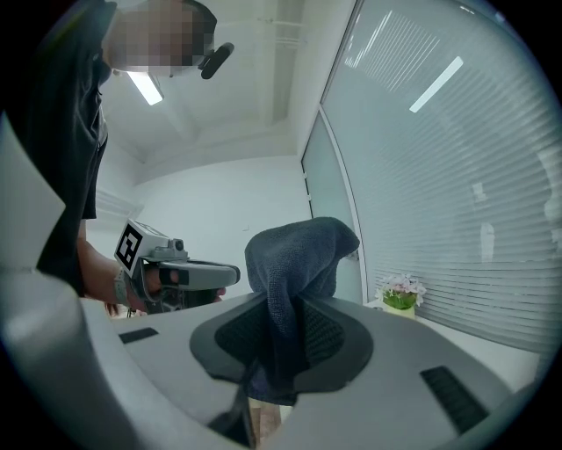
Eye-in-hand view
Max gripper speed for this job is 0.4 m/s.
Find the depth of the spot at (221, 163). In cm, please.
182cm

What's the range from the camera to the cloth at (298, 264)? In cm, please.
10cm

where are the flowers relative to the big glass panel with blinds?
The flowers are next to the glass panel, by its lower left part.

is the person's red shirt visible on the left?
there's a person, but the shirt is dark, not red

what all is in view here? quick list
cloth, gripper jaws, person with handheld device, potted flowers, glass partition with blinds

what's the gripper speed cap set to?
0.4 m/s

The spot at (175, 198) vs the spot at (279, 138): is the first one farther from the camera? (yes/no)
No

